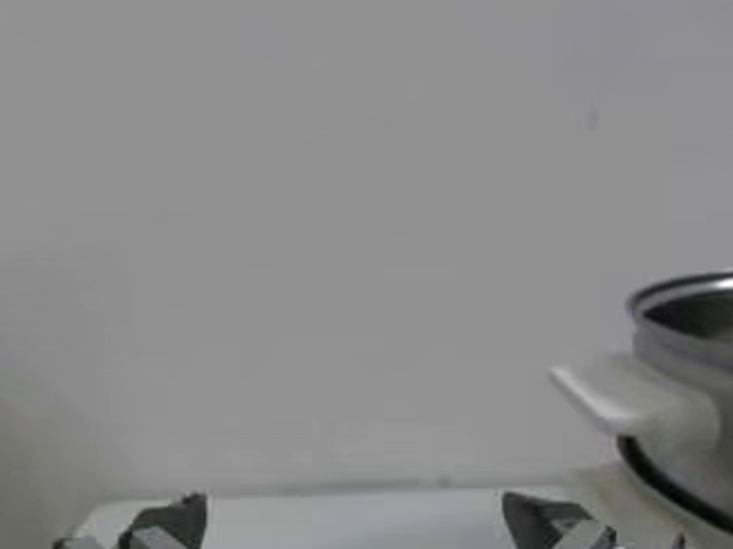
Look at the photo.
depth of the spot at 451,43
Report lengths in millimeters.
roughly 637 millimeters

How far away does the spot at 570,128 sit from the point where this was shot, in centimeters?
roughly 64.8 centimeters

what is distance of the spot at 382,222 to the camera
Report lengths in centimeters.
roughly 65.5 centimeters

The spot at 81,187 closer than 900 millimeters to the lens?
yes

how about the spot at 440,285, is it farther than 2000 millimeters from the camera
no

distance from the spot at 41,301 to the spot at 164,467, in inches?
roughly 7.6 inches

